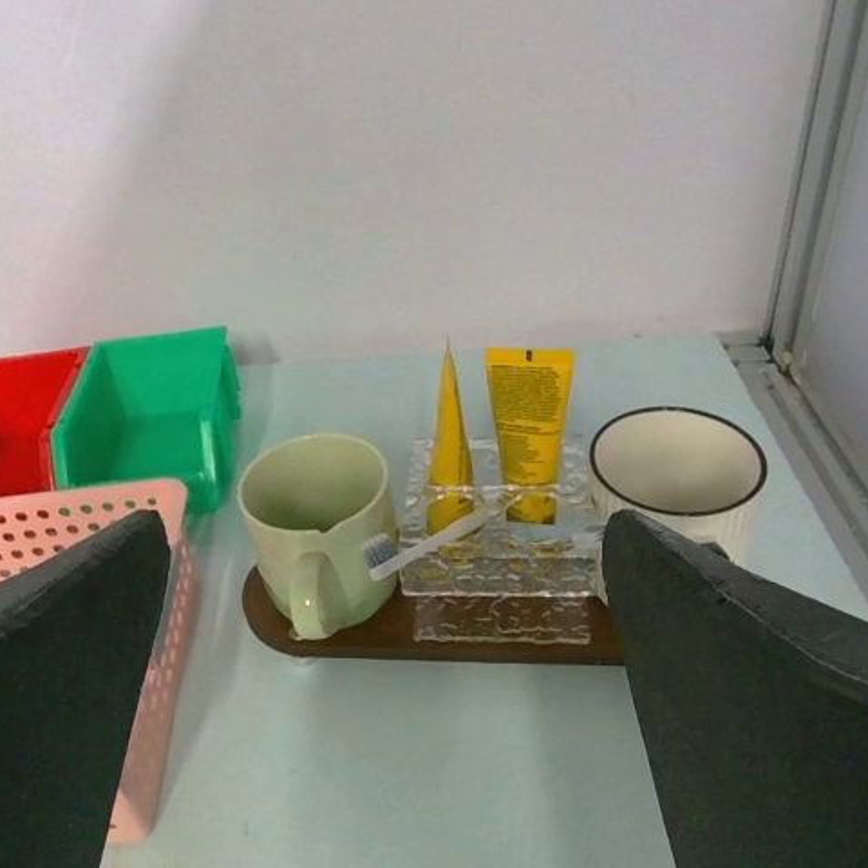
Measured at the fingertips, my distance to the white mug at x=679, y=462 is 341 mm.
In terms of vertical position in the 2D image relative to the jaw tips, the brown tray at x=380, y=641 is further down.
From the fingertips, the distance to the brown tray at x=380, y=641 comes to 325 mm.
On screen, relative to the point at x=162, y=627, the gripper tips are higher.
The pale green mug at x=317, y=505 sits 342 mm from the gripper's fingertips.
